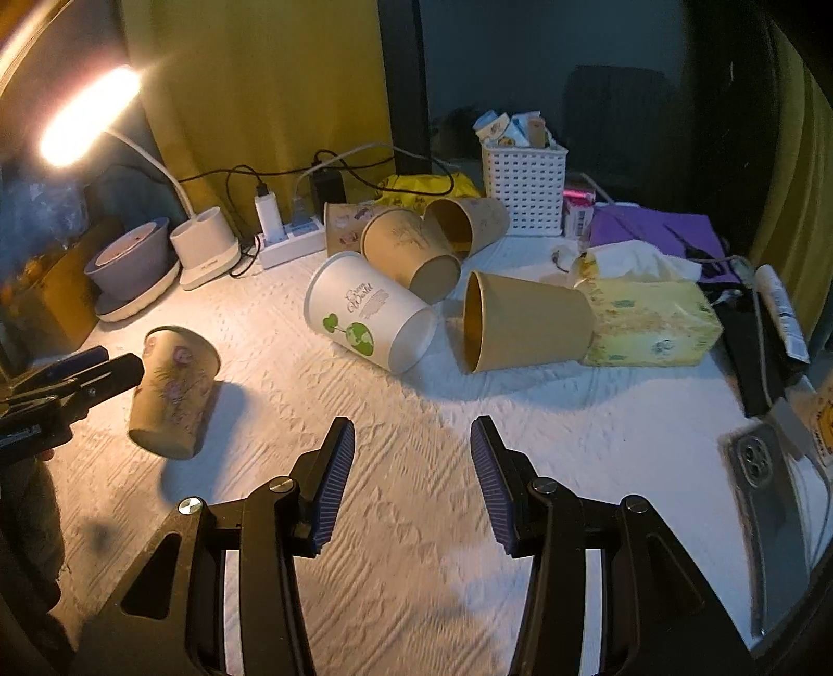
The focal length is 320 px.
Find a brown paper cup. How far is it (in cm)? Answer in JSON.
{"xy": [516, 322], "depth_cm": 18.5}
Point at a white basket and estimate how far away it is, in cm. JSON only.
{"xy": [525, 177], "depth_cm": 32.4}
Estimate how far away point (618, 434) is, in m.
0.17
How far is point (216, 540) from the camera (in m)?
0.06
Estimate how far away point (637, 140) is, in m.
0.46
